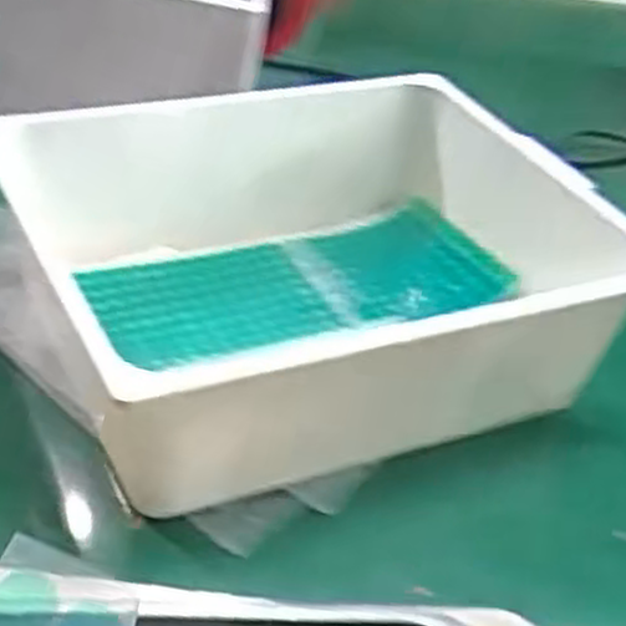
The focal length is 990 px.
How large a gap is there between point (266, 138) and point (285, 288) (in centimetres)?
11.4

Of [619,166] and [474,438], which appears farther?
[619,166]

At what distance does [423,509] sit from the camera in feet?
1.863

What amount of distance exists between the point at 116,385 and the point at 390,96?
0.369 m

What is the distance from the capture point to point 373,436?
570mm

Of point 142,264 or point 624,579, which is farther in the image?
point 142,264

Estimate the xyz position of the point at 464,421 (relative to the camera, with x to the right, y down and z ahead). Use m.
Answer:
(0.093, 0.066, 0.608)

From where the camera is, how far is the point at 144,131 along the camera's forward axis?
679 mm

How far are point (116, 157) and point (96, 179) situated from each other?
0.076ft

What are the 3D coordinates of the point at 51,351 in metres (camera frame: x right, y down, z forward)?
(-0.163, 0.024, 0.609)

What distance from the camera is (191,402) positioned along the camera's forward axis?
0.451 meters

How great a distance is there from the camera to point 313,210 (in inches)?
30.44

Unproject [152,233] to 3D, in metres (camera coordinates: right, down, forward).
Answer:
(-0.122, -0.060, 0.752)

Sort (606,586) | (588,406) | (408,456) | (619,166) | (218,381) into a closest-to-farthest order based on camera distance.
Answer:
(218,381) → (606,586) → (408,456) → (588,406) → (619,166)

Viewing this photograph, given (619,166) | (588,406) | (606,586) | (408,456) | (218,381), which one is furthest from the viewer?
(619,166)

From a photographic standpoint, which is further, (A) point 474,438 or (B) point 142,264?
(B) point 142,264

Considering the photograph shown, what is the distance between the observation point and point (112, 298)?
0.659 meters

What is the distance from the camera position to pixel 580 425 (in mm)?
651

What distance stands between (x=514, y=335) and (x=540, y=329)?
20 millimetres

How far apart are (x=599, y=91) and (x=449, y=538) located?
3.007 feet

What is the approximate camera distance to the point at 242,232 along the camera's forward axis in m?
0.783

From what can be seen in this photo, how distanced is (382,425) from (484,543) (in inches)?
3.42

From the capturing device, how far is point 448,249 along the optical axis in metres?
0.746
